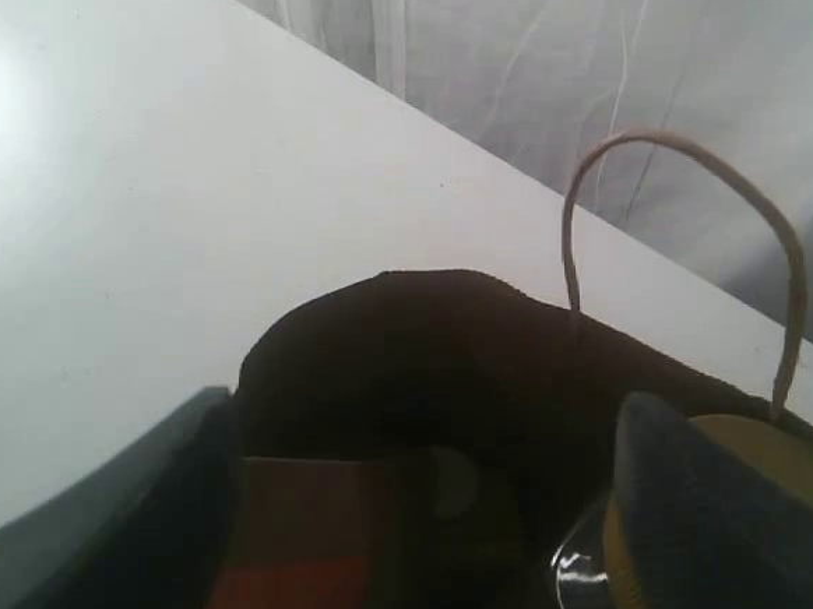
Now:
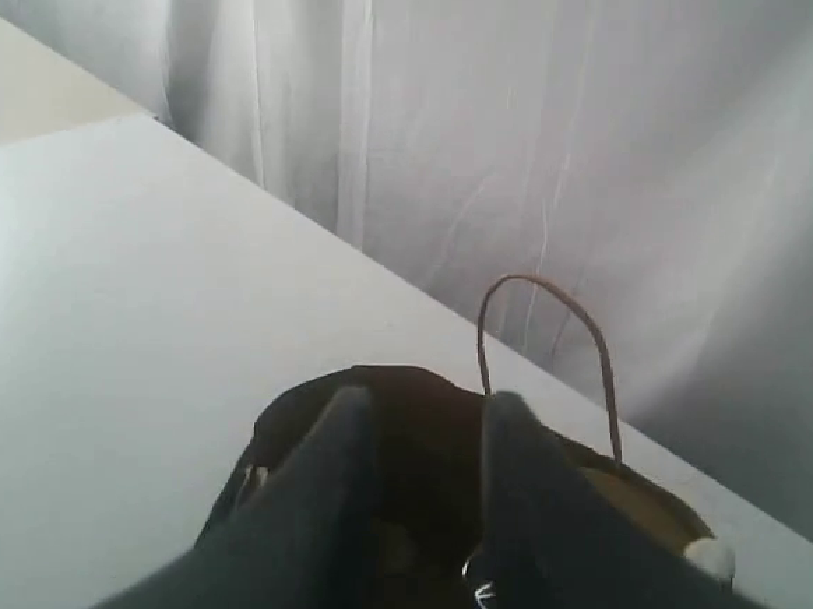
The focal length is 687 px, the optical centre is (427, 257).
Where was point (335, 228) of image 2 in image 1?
[374, 74]
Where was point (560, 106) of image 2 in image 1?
out of view
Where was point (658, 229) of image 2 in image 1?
[776, 50]
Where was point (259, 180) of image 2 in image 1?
[285, 22]
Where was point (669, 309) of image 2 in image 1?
[783, 152]
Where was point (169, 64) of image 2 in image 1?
out of view
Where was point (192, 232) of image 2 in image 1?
[210, 88]
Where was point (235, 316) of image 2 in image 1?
[264, 184]
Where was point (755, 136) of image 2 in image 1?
out of view
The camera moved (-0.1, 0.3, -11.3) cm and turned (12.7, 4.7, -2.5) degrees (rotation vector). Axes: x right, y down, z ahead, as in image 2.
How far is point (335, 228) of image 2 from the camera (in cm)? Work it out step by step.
In image 1: (374, 74)
Lens distortion: small
With the camera's turn undone = (374, 74) rotated by (-12.7, -4.7, 2.5) degrees = (324, 226)
Disparity in x = 324 - 335 = -11 px
Pixels from centre = 324 - 427 = -103 px
Depth = (focal length * move right - pixels from centre * move ahead) / disparity = (687 * (-0.1) - (-103) * (-11.3)) / (-11) = (-68.7 - 1163.9) / (-11) = -1232.6 / (-11) = 112.1 cm
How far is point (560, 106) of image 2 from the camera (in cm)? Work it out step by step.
In image 1: out of view, so can't triangulate
Estimated depth ~ 75.4 cm
